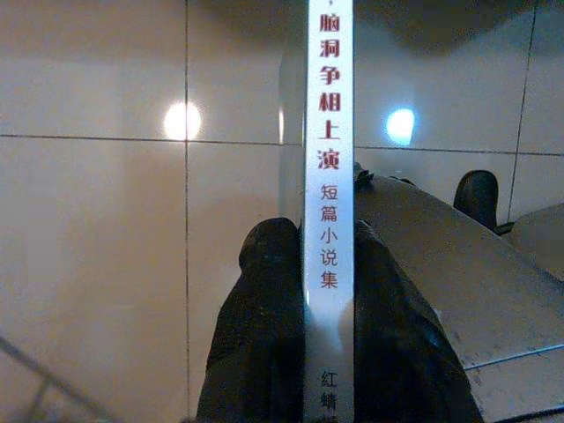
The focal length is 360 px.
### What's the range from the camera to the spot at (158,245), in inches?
25.7 in

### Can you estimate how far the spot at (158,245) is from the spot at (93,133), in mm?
225 mm

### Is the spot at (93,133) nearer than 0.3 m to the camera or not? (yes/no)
no

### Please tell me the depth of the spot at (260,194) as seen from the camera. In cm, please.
63.7 cm

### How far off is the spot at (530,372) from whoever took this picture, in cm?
10.1 cm

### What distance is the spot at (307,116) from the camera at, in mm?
72 mm

